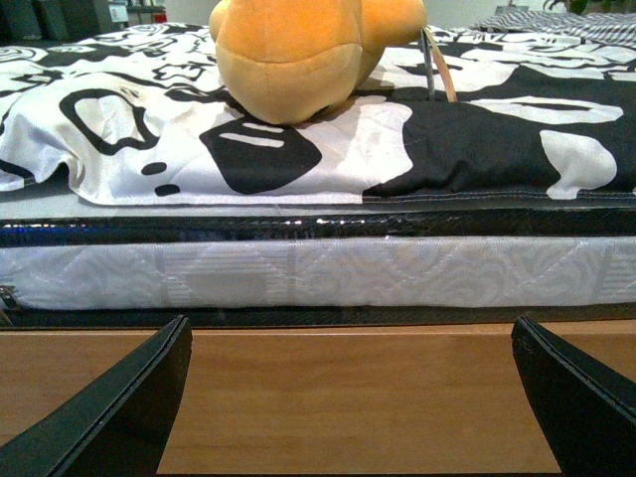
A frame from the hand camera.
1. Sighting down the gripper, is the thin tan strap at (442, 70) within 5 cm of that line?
no
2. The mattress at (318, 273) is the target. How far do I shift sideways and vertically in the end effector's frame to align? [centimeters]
Shift 1 cm left and 8 cm down.
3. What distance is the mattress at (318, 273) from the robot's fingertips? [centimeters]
16 cm away.
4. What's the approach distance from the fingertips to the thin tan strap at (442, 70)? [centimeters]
29 cm more.
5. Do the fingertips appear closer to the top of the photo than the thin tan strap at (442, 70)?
No.
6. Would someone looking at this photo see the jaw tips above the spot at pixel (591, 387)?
Yes.
